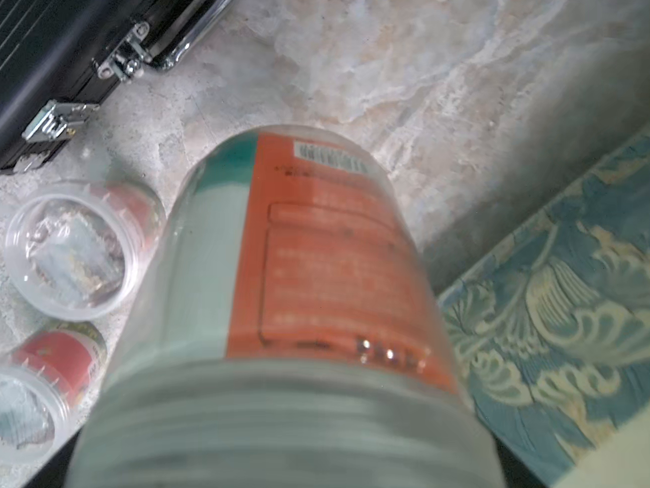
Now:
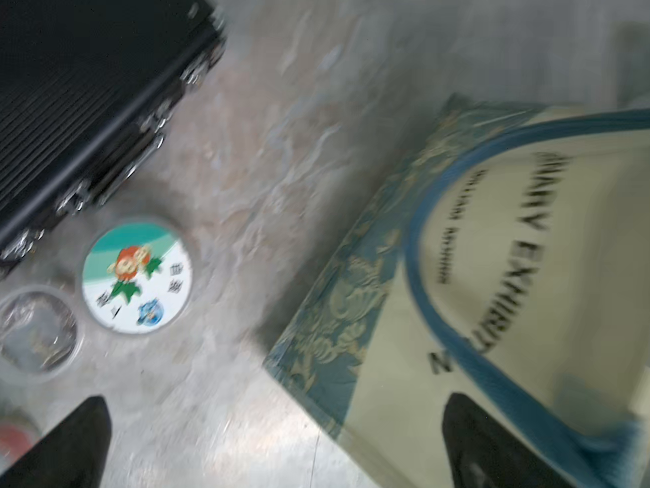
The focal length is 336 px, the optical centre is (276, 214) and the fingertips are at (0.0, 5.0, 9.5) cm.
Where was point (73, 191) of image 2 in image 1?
[121, 38]
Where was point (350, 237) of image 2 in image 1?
[586, 183]
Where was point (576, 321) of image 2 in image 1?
out of view
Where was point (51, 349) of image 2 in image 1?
[95, 279]
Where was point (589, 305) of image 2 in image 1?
out of view
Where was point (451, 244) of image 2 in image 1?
out of view
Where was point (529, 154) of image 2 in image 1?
out of view
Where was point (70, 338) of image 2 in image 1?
[118, 271]
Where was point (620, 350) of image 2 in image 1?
out of view
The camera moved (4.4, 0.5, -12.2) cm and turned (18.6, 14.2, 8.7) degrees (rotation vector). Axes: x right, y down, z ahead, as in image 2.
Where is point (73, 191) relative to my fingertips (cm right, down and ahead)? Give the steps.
Match in image 1: (121, 38)
Lens distortion: small
Without the rotation = (121, 38) rotated by (-18.6, -14.2, -8.7) degrees = (9, 176)
Shift in x = 9 - 73 = -64 px
Pixels from centre = 9 - 276 = -267 px
Depth = (focal length · move right - pixels from centre · move ahead) / shift = (336 · 4.4 - (-267) · (-12.2)) / (-64) = (1478.4 - 3257.4) / (-64) = -1779 / (-64) = 27.8 cm
Right of the camera = (x - centre x) · depth / focal length = (73 - 276) · 27.8 / 336 = -16.8 cm
Down from the camera = (y - centre y) · depth / focal length = (191 - 214) · 27.8 / 336 = -1.9 cm
From the fingertips = (right, down, depth) - fingertips = (-16.8, -1.9, 27.8) - (0.0, 5.0, 9.5) = (-16.8, -6.9, 18.3) cm
Would the fingertips close on that exact spot? no
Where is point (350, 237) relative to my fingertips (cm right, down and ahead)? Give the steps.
Match in image 1: (586, 183)
Lens distortion: small
Without the rotation = (586, 183) rotated by (-18.6, -14.2, -8.7) degrees = (460, 256)
Shift in x = 460 - 350 = 110 px
Pixels from centre = 460 - 276 = 184 px
Depth = (focal length · move right - pixels from centre · move ahead) / shift = (336 · 4.4 - 184 · (-12.2)) / 110 = (1478.4 - (-2244.8)) / 110 = 3723.2 / 110 = 33.8 cm
Right of the camera = (x - centre x) · depth / focal length = (350 - 276) · 33.8 / 336 = 7.4 cm
Down from the camera = (y - centre y) · depth / focal length = (237 - 214) · 33.8 / 336 = 2.3 cm
From the fingertips = (right, down, depth) - fingertips = (7.4, 2.3, 33.8) - (0.0, 5.0, 9.5) = (7.4, -2.7, 24.3) cm
Would the fingertips close on that exact spot? no
